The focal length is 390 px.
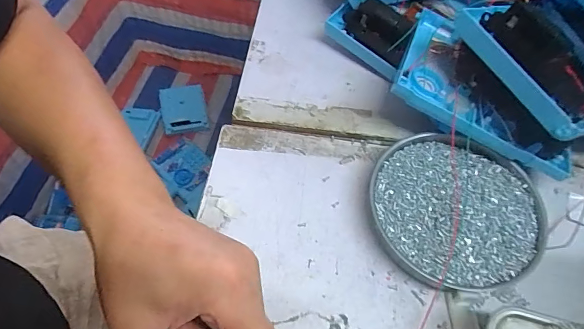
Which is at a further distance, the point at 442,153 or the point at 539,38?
the point at 442,153

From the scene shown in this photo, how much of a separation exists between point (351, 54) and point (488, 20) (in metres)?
0.14

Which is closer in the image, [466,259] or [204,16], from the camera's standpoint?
[466,259]

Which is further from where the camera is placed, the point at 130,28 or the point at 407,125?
the point at 130,28

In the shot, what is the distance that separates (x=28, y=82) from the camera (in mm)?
258

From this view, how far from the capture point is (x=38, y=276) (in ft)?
1.10

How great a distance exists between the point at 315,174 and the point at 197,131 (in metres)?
0.89

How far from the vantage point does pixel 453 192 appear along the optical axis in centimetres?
32.9

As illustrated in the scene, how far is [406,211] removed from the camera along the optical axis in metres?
0.32

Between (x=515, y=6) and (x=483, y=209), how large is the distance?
0.536 ft

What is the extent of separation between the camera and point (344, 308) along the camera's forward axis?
28.9 cm

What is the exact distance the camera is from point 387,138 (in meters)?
0.36

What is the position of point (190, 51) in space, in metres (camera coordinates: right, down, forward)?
(-0.334, -0.369, 1.270)

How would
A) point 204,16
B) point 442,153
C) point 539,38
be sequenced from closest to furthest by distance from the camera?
point 539,38 → point 442,153 → point 204,16

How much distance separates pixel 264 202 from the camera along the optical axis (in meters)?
0.33

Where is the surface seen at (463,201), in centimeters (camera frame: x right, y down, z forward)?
(14.4, 3.1, 32.5)

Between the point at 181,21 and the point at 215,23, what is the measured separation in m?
0.11

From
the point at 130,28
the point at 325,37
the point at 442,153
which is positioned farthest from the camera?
the point at 130,28

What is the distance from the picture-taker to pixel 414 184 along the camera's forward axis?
33.2 cm

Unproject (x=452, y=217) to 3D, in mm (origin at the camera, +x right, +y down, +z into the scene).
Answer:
(133, 44, 320)

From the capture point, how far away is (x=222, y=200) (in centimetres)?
33.0

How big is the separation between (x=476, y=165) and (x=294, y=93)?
7.12 inches

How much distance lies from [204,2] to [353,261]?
970 mm
